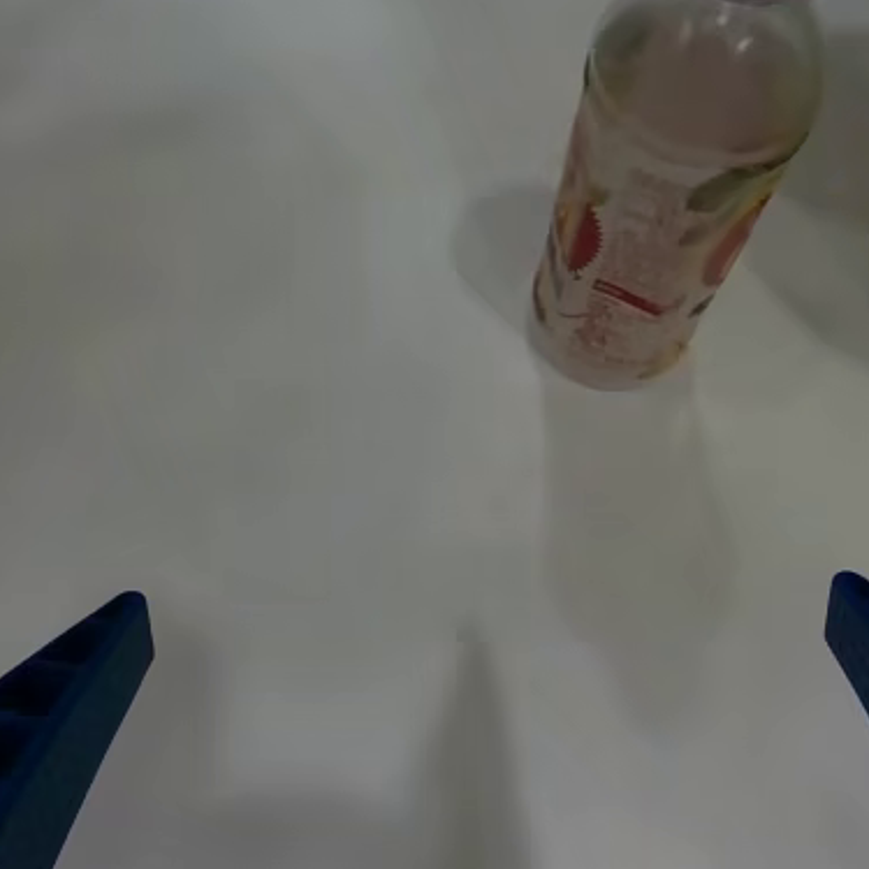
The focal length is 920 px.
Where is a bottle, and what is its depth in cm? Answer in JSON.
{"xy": [700, 91], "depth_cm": 23.6}
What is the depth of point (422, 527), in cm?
33.6
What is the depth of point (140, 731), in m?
0.29
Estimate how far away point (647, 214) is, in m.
0.28
